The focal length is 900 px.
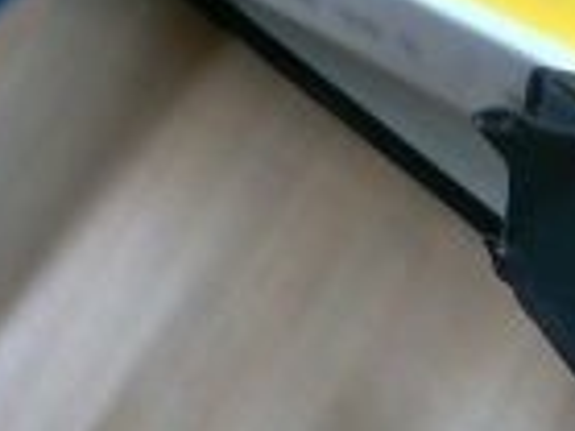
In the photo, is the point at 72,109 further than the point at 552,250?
Yes

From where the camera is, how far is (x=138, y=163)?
149 millimetres

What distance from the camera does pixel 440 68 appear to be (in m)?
0.11

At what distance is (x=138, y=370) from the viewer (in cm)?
13.5

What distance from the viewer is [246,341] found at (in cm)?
13.9

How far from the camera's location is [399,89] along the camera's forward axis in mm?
149

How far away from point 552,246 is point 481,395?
5.0 cm

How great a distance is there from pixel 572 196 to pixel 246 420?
0.210 feet

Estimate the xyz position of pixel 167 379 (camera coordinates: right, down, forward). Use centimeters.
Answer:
(-1.8, 2.4, 13.5)

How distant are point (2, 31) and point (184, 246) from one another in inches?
2.16

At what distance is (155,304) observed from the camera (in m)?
0.14

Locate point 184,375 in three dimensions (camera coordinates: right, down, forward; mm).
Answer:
(-16, 24, 136)

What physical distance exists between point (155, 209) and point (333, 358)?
0.04m

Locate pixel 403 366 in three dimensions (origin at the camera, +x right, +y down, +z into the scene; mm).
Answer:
(16, 22, 139)

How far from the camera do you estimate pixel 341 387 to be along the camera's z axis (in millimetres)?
137

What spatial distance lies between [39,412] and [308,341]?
4.2 cm

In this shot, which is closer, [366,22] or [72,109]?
[366,22]

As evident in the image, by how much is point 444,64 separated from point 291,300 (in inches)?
1.92

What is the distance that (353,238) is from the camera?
0.15m

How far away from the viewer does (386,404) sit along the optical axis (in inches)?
5.38
